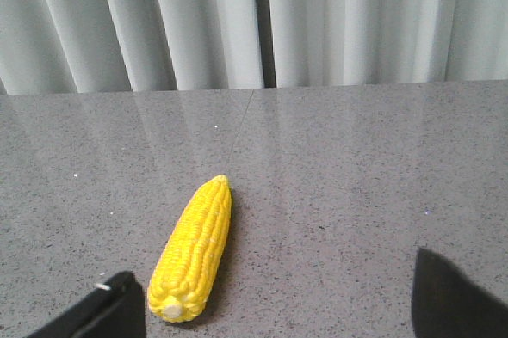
Query: Relative to where the hand is now, is the corn left or right?
Result: Left!
Query: how far do I still have to push forward to be even with the corn
Result: The corn is 17.5 cm ahead.
